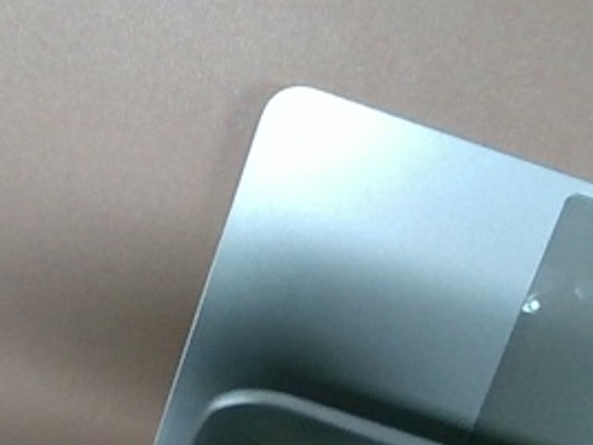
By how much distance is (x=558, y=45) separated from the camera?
240mm

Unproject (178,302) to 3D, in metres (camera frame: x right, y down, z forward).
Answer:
(-0.033, 0.022, 0.238)

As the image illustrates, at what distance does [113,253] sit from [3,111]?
48 millimetres

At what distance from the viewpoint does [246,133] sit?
0.772 feet

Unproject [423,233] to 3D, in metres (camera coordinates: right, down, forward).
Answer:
(0.034, 0.003, 0.237)

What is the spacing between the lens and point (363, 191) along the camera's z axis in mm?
235

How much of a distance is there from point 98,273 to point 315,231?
61 mm

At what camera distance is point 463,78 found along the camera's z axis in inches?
9.42

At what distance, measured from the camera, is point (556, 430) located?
0.246 m

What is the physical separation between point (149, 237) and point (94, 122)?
0.113 ft

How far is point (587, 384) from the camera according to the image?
0.806 feet

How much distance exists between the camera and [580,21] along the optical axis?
0.240 metres

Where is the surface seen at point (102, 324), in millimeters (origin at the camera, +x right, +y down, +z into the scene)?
(-55, 29, 237)

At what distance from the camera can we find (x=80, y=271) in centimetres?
23.5

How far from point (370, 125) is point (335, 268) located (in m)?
0.039

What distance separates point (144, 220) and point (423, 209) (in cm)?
7.5

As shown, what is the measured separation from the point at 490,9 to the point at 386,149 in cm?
4.5

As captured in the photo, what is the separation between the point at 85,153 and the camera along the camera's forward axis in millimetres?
232
